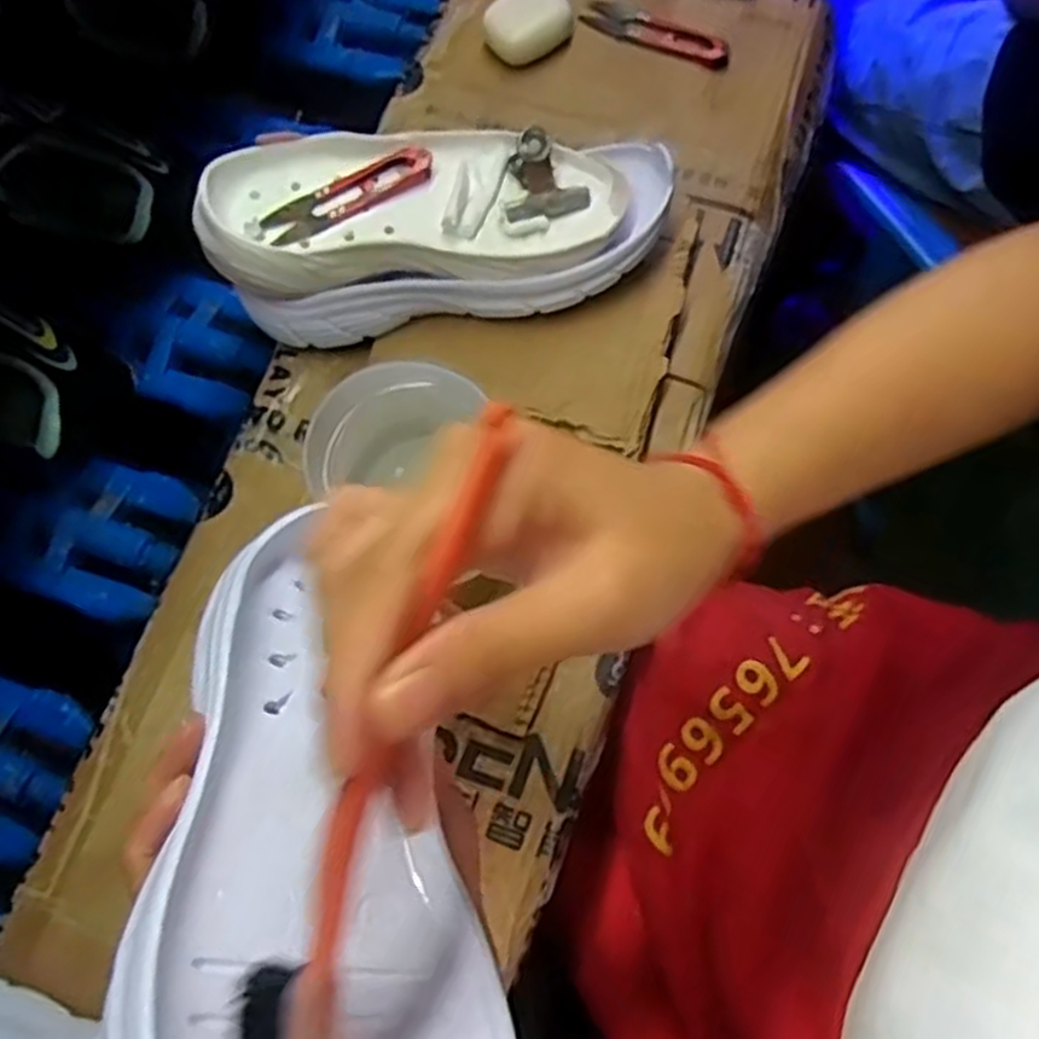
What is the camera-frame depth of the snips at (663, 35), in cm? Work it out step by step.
Opposite edges: (583, 10), (728, 61)
Actual size parallel to the image plane: about 10.6 cm
Size in the image = sqrt((728 - 583)^2 + (61 - 10)^2) = 154 px
Focal length: about 870 px
Distance = focal length * actual size / size in the image = 870 * 10.6 / 154 = 59.9 cm
